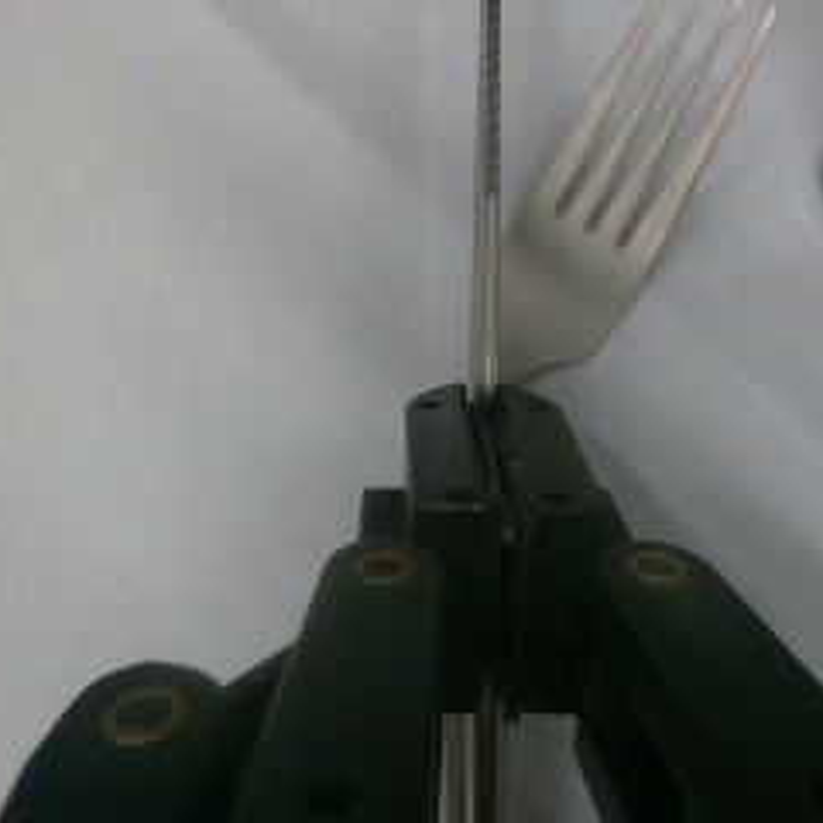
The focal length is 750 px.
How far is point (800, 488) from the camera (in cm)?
11.9
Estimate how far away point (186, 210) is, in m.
0.131
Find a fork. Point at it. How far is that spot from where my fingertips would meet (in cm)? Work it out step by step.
Where the fingertips would meet: at (462, 454), depth ≈ 11.2 cm
Fork: at (588, 231), depth ≈ 12.7 cm
Forward = object depth - fingertip depth = 12.7 - 11.2 = 1.5 cm
Right of the fingertips ≈ 2.3 cm
Down from the fingertips ≈ -3.7 cm
Distance = √(forward² + right² + down²) = √(1.5² + 2.3² + (-3.7)²) = 4.6 cm
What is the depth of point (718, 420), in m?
0.122
